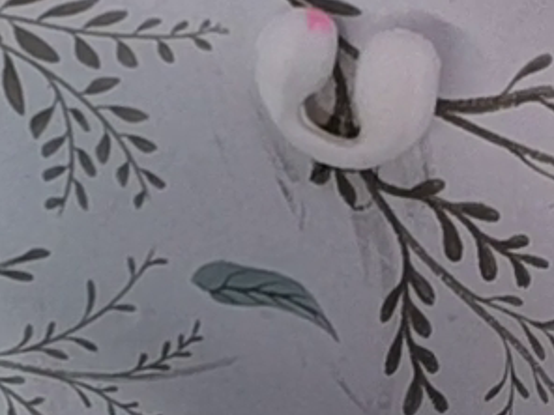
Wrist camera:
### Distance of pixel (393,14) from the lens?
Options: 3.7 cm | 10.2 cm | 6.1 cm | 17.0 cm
10.2 cm

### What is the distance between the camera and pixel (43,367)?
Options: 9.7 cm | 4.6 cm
9.7 cm

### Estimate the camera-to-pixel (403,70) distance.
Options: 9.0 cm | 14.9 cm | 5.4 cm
9.0 cm

